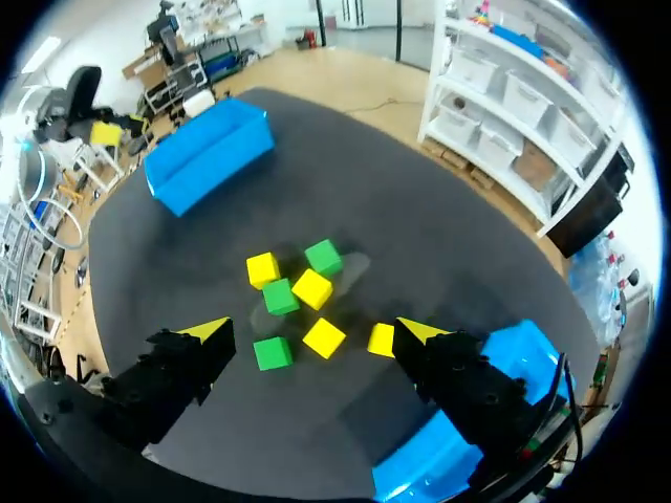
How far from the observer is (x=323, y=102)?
1.686 meters

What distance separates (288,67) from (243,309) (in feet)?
10.683

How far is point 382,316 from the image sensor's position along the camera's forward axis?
229 mm

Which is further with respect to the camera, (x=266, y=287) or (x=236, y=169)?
(x=236, y=169)

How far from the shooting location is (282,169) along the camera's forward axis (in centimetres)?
34.6

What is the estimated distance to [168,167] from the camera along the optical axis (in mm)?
375

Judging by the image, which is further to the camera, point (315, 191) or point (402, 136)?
point (402, 136)

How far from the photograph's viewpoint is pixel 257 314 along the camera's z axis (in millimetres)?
245

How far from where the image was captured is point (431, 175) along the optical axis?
0.310 metres

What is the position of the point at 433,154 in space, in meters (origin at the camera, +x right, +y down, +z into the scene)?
(0.756, -0.615, 1.288)

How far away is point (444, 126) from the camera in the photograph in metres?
1.124

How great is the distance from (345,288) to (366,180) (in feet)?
0.540

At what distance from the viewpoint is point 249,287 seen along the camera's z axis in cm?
26.2

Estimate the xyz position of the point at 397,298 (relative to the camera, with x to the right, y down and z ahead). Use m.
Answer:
(0.085, 0.060, 0.236)

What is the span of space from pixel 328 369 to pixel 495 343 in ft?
0.628

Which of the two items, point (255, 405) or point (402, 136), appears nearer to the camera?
point (255, 405)

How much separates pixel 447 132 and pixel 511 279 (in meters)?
1.325

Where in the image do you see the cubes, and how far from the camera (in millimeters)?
[312,288], 222 millimeters
